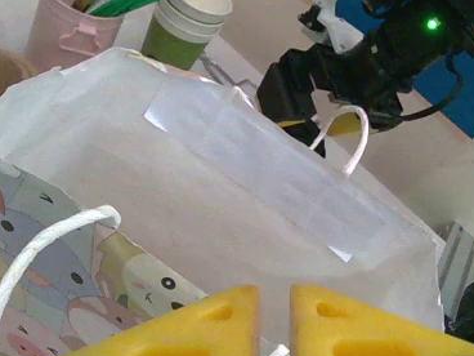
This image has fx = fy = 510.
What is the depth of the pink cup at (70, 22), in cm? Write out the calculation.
Real size ≈ 8.4 cm
Opposite edges: (37, 13), (116, 35)
Apparent size = √((116 - 37)² + (35 - 13)²) = 82 px
Depth = focal length · real size / apparent size = 510 · 8.4 / 82 = 52.2 cm
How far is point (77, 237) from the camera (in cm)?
19.1
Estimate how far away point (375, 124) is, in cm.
50.6
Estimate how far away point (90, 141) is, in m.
0.30
